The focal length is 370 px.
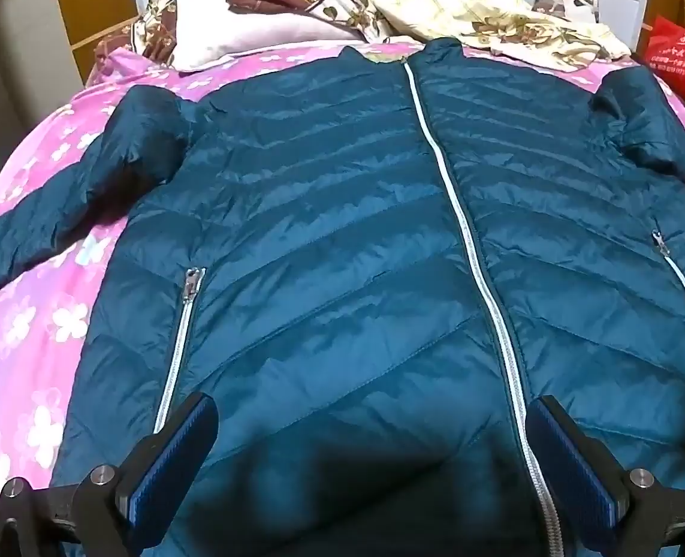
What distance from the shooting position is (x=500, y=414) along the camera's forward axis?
5.78 inches

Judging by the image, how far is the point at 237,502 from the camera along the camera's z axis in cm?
13.8

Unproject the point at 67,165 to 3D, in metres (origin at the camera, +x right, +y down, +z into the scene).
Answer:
(-0.436, -0.183, 0.443)

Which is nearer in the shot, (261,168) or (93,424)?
(93,424)

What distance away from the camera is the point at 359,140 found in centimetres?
32.6

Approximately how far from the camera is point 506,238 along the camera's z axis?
224 millimetres

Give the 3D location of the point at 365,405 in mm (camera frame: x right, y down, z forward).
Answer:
(10, 57, 159)

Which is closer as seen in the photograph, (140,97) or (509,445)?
(509,445)

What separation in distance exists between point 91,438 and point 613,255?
13.90 inches

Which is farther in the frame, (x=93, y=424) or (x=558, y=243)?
(x=558, y=243)

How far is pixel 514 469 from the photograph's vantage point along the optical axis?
13.0cm

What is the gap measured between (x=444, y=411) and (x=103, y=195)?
0.33 m

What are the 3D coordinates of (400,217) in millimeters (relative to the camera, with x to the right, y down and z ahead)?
(37, -40, 239)

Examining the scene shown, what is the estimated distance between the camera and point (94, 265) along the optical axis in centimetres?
28.1

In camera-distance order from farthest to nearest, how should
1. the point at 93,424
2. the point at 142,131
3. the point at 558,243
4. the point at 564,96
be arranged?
the point at 564,96 → the point at 142,131 → the point at 558,243 → the point at 93,424

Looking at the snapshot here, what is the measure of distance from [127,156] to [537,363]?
33.7 centimetres

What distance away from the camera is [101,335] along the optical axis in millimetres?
204

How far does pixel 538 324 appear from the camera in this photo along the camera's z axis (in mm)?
176

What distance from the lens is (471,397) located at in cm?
15.3

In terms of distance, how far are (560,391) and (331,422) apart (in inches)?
4.33

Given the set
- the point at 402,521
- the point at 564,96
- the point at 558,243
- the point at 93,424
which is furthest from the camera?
the point at 564,96

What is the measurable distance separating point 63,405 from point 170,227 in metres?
0.16

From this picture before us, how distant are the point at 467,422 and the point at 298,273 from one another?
12.5cm
